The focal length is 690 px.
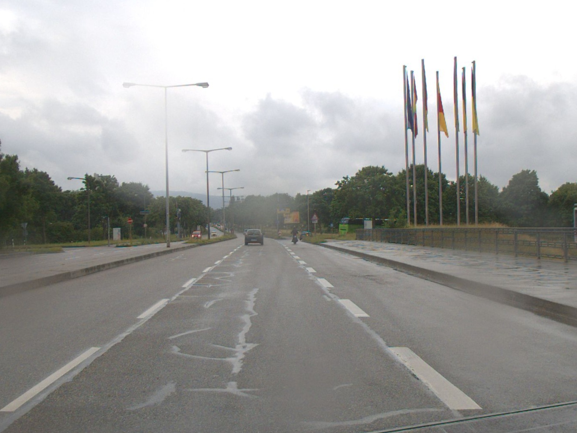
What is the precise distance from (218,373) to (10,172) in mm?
55355

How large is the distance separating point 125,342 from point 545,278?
34.2ft

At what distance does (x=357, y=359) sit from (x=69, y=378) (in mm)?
3042

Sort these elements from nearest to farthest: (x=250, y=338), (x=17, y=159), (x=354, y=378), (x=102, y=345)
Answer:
(x=354, y=378), (x=102, y=345), (x=250, y=338), (x=17, y=159)

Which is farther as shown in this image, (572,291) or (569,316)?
(572,291)

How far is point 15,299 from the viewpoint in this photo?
13822 millimetres

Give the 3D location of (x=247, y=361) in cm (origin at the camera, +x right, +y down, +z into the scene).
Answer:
(-45, 151, 756)

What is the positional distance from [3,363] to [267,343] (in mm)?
3044

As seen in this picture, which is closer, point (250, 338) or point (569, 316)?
point (250, 338)

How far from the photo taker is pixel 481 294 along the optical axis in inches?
583

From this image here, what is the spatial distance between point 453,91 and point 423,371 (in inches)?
3032

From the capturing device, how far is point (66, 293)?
49.1 ft

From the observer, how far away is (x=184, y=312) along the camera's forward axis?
11.6 metres

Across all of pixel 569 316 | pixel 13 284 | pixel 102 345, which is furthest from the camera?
pixel 13 284

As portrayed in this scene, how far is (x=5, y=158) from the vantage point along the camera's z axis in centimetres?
5851

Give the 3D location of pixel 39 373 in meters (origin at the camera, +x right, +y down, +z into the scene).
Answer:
(-2.43, 1.46, 6.68)

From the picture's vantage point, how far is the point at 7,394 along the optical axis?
5.97 m

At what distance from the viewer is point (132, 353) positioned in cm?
792

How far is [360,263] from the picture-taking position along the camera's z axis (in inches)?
1098

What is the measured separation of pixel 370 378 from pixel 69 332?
15.5 feet

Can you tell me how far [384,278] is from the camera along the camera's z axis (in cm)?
1940

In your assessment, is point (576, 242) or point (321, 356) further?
point (576, 242)

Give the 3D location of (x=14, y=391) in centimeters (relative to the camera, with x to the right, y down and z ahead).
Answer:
(-241, 147, 604)
